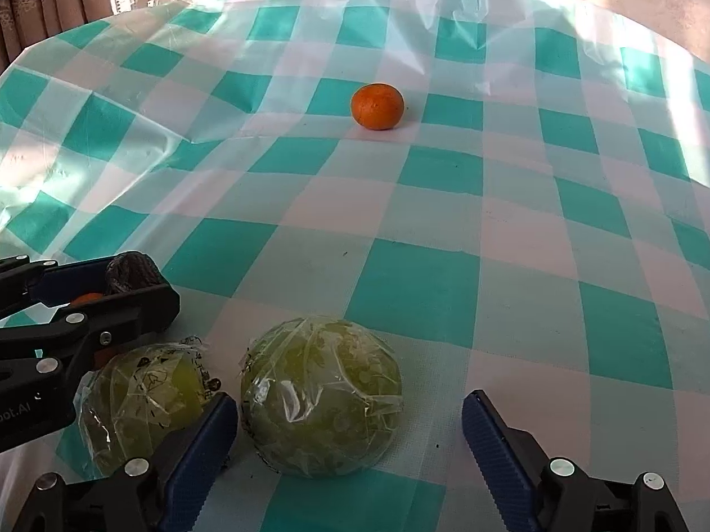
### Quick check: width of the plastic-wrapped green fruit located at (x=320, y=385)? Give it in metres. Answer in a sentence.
The width of the plastic-wrapped green fruit located at (x=320, y=385) is 0.050 m.

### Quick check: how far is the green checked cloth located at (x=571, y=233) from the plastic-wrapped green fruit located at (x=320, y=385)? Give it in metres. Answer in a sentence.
Going straight from the green checked cloth located at (x=571, y=233) to the plastic-wrapped green fruit located at (x=320, y=385) covers 0.176 m.

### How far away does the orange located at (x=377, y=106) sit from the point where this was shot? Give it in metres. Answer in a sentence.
From the viewpoint of this photo, the orange located at (x=377, y=106) is 0.244 m away.

